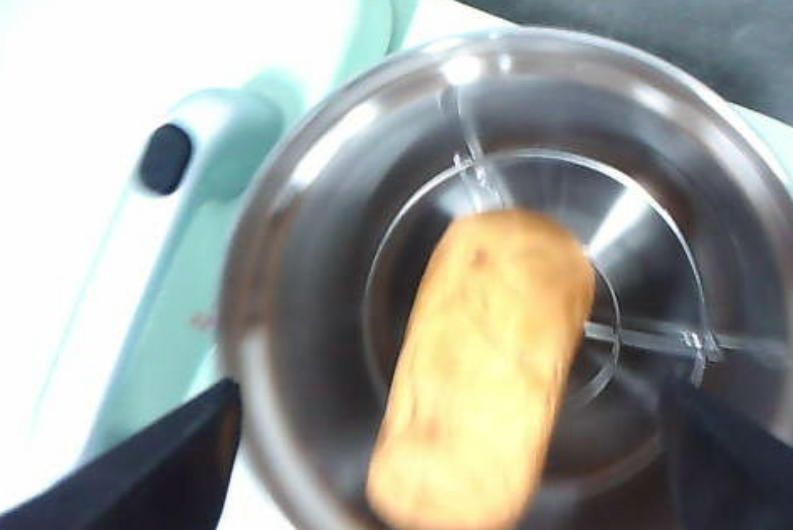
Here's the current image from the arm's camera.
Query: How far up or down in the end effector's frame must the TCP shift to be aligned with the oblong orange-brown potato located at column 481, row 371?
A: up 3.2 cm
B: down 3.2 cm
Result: B: down 3.2 cm
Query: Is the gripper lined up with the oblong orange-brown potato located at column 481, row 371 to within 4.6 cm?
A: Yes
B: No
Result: A: Yes
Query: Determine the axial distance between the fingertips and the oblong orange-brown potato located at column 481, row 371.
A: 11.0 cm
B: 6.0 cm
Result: B: 6.0 cm
